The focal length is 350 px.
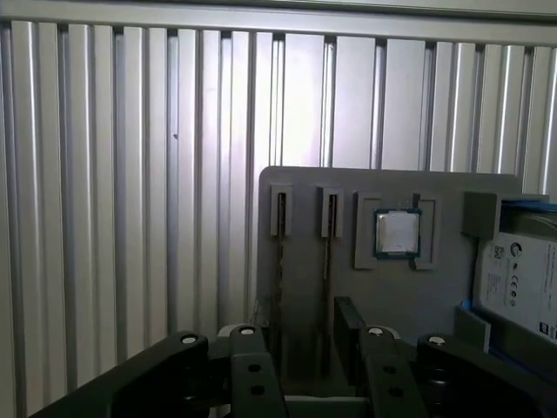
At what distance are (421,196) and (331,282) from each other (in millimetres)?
94

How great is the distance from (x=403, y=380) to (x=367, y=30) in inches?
10.05

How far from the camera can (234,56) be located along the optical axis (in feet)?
0.85

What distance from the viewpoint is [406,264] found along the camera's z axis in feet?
0.88

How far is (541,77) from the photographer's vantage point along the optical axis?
0.27 meters

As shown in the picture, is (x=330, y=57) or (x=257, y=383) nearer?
(x=257, y=383)

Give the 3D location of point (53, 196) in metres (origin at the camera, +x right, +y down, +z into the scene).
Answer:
(-0.173, -0.013, 0.261)

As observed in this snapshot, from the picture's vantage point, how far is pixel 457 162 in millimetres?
272

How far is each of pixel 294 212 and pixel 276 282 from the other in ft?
0.18

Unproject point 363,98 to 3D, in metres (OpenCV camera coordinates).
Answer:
(0.065, -0.088, 0.265)

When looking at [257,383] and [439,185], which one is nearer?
[257,383]

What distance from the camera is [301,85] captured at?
26.2 cm

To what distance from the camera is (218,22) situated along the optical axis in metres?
0.26

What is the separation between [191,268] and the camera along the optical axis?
0.27m

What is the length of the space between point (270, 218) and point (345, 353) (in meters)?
0.14

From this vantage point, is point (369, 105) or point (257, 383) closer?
point (257, 383)

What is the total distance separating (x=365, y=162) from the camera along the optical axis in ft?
0.88

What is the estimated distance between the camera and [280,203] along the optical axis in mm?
239

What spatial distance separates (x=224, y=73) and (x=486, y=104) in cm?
20.6

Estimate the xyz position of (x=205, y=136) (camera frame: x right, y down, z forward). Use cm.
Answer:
(-5.6, -5.9, 26.3)

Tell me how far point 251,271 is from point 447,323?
164 millimetres
